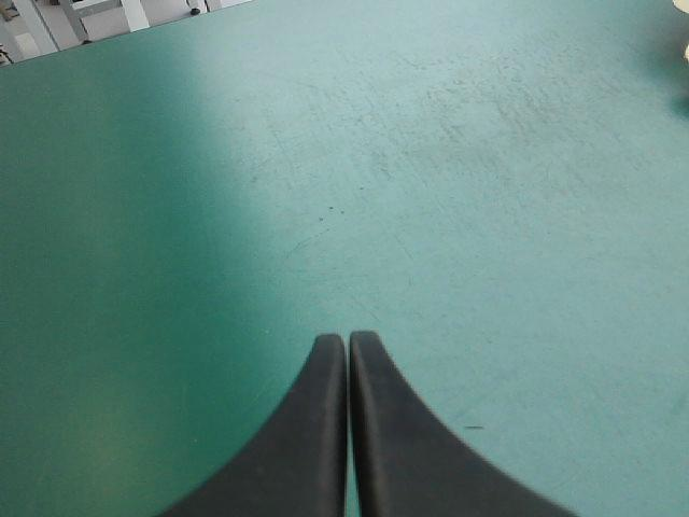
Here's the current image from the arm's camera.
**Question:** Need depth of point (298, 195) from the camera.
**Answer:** About 41.6 centimetres.

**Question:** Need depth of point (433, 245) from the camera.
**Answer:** About 36.3 centimetres.

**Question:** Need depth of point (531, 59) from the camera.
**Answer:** About 51.6 centimetres.

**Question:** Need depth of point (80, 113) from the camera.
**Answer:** About 54.4 centimetres.

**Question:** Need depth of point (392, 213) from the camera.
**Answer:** About 38.9 centimetres.

